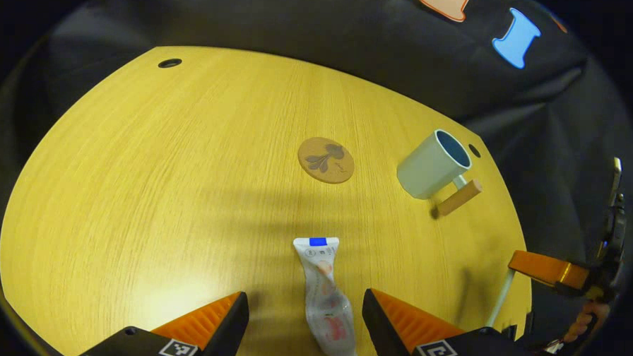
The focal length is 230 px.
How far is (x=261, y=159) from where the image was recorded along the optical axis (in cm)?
28.0

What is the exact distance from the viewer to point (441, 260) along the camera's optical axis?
0.28m

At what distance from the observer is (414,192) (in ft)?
1.07

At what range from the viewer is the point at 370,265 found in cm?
23.9

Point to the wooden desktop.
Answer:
(152, 185)

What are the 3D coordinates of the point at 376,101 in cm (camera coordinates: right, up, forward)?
(14.2, 20.8, 49.5)

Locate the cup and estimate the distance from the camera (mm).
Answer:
[433, 163], 278 mm

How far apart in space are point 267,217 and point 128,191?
0.17 metres

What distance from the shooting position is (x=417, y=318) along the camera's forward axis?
91mm

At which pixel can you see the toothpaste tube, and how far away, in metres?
(326, 301), 0.185 metres

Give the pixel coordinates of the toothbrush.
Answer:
[499,297]

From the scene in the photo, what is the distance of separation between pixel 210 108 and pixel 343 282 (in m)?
0.33

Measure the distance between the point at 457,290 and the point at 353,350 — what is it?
20.3cm

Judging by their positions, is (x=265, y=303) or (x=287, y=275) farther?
(x=287, y=275)

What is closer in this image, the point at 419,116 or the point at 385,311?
the point at 385,311

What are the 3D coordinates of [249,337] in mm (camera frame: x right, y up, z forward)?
(-61, -162, 150)

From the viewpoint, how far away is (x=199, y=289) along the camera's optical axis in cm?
16.3

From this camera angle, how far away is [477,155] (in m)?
0.55

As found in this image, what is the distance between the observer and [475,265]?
0.29m

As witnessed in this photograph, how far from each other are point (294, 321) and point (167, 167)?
23.7cm
